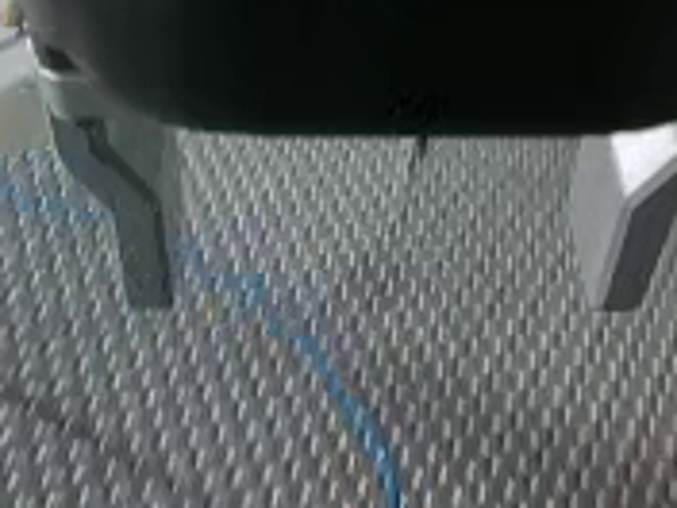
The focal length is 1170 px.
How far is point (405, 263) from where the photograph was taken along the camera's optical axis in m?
0.706

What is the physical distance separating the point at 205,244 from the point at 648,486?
27.6 centimetres

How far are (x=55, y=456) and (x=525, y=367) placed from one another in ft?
0.852

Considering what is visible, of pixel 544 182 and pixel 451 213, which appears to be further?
pixel 544 182

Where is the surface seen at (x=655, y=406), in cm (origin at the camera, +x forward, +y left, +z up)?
(64.3, -17.1, -8.2)

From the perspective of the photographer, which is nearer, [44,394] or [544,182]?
[44,394]

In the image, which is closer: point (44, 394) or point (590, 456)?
point (44, 394)

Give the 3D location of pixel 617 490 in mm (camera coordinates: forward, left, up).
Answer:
(584, -136, -115)

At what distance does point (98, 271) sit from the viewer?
644 mm

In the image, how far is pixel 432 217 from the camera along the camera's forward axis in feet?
2.473

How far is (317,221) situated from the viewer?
724 millimetres

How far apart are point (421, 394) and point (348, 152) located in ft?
0.780

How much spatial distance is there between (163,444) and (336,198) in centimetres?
24.9

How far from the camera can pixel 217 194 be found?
0.729m

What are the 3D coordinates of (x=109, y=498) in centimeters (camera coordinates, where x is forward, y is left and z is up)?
(51.9, 10.1, -10.8)

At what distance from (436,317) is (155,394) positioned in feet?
0.579

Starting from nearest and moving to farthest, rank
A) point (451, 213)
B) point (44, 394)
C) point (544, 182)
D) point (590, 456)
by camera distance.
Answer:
point (44, 394), point (590, 456), point (451, 213), point (544, 182)

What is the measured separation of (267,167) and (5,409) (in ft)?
0.903

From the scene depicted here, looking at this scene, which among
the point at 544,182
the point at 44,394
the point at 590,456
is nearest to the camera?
the point at 44,394

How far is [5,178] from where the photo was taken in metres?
0.700

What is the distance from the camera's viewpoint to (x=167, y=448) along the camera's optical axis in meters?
0.549

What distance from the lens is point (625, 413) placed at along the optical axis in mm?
632

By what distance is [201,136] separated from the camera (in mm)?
779
